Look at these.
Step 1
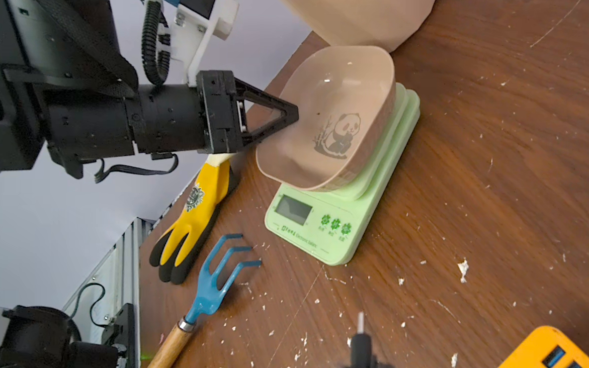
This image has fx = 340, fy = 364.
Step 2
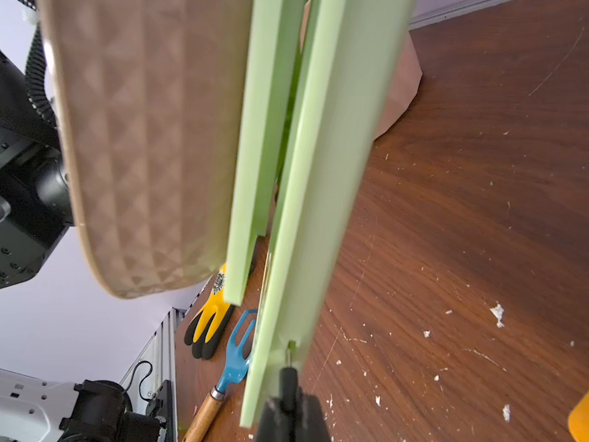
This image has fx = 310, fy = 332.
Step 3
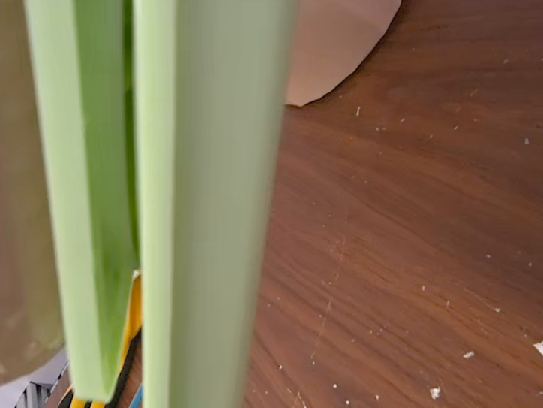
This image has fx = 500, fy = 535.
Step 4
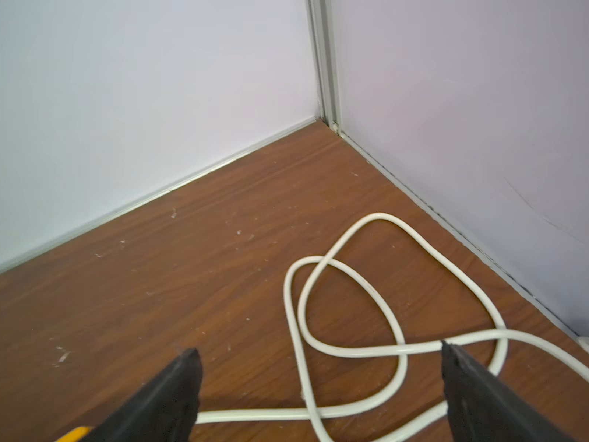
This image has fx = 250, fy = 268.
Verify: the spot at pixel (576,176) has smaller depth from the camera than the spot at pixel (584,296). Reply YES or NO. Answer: YES
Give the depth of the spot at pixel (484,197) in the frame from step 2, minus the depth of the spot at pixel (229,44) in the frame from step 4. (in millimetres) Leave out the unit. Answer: -95
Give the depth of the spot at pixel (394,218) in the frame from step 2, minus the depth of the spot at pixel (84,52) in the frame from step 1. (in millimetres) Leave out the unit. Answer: 65
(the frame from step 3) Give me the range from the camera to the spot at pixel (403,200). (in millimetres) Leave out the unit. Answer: 340
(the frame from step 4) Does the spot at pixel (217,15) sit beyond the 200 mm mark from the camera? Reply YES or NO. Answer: YES
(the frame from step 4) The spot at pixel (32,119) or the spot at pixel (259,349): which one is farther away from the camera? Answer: spot at pixel (32,119)
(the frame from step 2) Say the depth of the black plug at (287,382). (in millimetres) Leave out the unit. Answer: 88
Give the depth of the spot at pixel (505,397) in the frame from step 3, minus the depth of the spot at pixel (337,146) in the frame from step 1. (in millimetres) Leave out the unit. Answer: -123
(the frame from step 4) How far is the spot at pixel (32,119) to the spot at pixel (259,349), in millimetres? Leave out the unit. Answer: 393
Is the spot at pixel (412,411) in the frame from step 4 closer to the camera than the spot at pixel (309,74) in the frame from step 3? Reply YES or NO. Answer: YES
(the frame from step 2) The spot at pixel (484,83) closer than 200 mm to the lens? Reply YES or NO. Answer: NO
